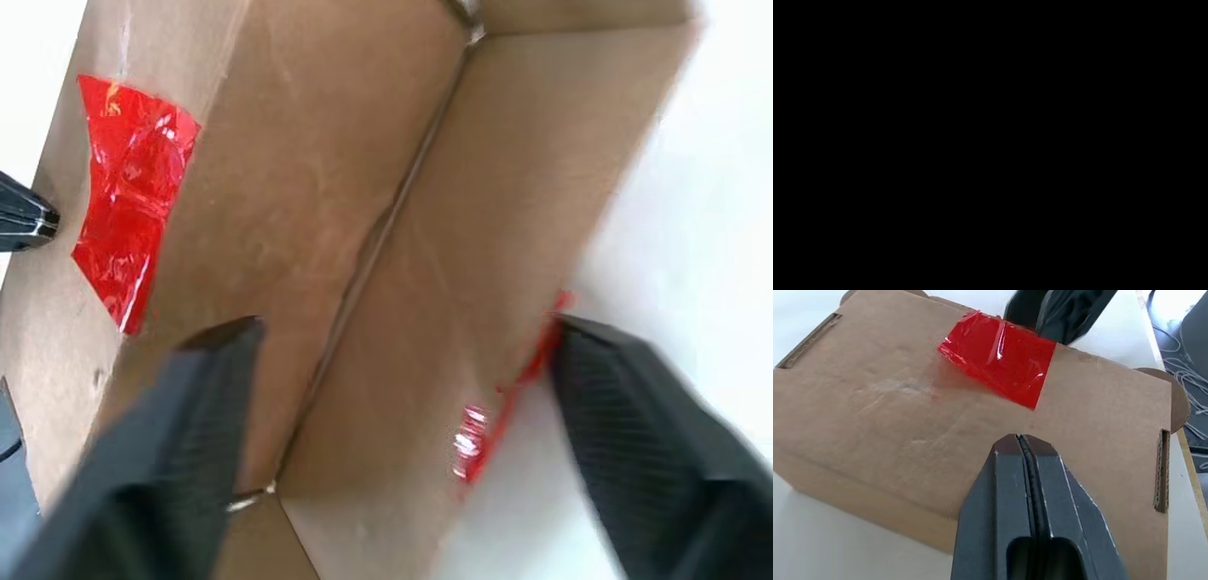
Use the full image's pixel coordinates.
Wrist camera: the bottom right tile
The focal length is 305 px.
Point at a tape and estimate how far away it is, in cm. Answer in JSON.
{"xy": [1000, 359], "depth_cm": 11.8}
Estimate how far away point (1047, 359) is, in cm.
13.5
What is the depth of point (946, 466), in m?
0.10
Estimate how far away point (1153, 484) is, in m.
0.11
